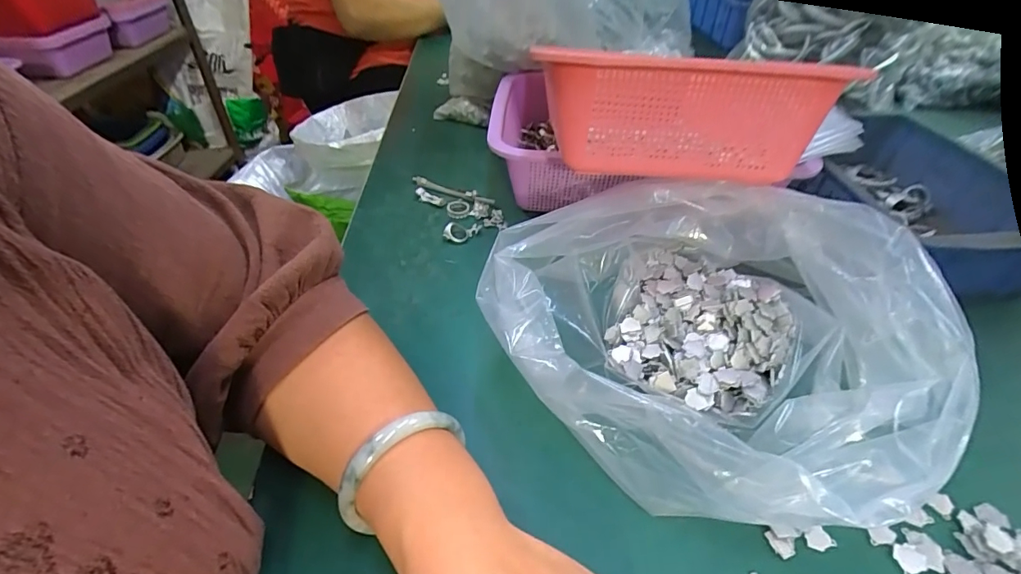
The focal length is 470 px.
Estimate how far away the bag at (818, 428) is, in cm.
30.3
